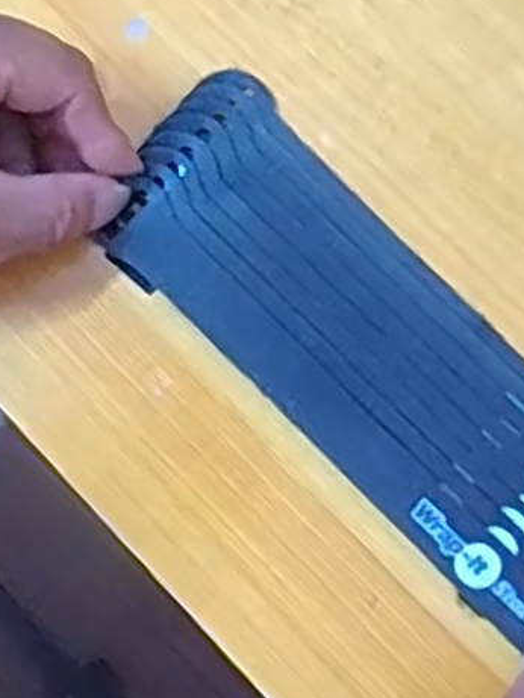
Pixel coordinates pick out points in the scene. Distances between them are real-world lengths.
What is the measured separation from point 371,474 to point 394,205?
8.3cm

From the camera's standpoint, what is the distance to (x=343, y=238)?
1.079 feet

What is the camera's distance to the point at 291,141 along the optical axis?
32.8cm

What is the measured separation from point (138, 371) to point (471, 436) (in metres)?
0.102

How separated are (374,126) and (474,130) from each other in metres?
0.032

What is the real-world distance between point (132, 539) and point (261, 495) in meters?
0.040

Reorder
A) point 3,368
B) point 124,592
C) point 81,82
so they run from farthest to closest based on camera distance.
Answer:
point 124,592 → point 3,368 → point 81,82

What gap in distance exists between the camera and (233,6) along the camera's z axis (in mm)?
327

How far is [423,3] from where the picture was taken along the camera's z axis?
1.096 ft

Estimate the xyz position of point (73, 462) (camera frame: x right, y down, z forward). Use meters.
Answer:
(-0.057, 0.034, 0.320)

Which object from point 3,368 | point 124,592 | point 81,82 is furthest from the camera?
point 124,592

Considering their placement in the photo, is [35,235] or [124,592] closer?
[35,235]

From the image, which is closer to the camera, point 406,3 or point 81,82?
point 81,82

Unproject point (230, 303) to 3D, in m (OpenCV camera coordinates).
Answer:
(-0.010, -0.015, 0.327)

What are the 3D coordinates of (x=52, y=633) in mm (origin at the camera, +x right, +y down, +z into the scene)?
(-157, 208, 808)

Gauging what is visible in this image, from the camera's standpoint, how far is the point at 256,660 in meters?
0.321

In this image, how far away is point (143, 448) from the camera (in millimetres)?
320

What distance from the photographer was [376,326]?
1.077 ft

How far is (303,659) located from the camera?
322mm

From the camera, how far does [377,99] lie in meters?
0.331

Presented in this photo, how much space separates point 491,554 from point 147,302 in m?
0.125

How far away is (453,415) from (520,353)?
0.099 ft

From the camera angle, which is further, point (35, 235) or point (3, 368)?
point (3, 368)
